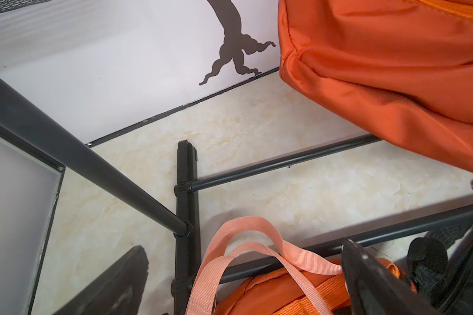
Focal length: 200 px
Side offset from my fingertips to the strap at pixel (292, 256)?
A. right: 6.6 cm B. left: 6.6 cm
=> A
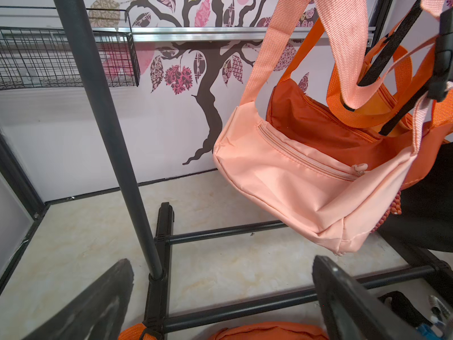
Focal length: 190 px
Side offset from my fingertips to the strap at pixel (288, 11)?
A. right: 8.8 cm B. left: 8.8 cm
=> A
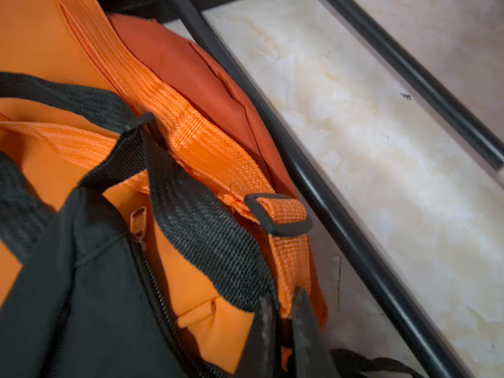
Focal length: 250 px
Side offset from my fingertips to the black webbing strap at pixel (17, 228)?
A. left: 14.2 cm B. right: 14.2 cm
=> A
